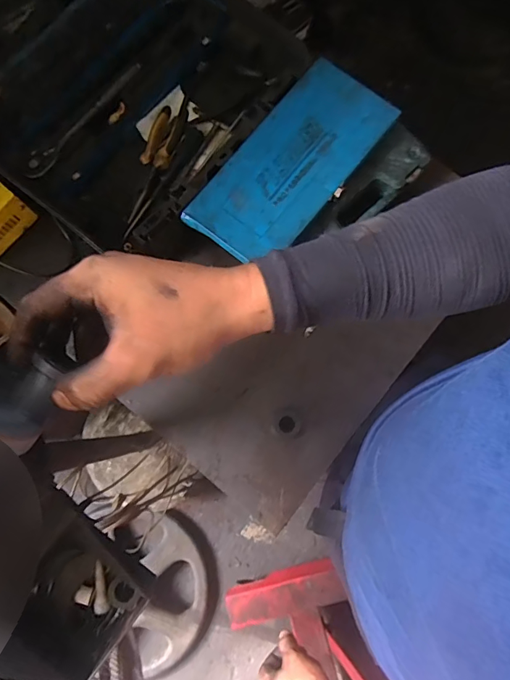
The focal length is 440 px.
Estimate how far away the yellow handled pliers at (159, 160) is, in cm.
67.9
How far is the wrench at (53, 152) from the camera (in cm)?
66.6
